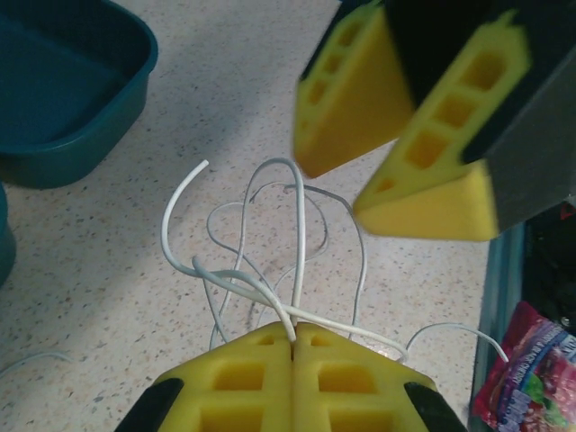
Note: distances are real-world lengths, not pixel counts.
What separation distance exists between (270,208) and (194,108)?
0.13m

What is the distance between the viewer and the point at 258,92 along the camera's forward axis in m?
0.38

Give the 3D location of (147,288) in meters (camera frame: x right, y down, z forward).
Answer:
(-0.101, 0.052, 0.251)

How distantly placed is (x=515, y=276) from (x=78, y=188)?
0.42 m

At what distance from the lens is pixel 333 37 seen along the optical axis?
0.442 ft

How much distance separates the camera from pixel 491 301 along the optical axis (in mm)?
347

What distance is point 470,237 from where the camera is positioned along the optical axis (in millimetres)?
98

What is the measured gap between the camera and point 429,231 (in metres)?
0.10

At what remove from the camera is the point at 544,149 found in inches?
3.37

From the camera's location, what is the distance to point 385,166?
9.9 cm

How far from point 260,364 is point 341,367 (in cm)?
1.6

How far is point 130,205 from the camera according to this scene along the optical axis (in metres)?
0.28

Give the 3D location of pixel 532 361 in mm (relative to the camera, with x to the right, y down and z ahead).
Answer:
(204, 122, 290)

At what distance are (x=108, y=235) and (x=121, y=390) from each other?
0.11 meters

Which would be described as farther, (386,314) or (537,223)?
(537,223)

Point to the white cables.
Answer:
[300, 211]

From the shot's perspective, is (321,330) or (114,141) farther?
(114,141)

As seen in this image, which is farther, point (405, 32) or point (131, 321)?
point (131, 321)
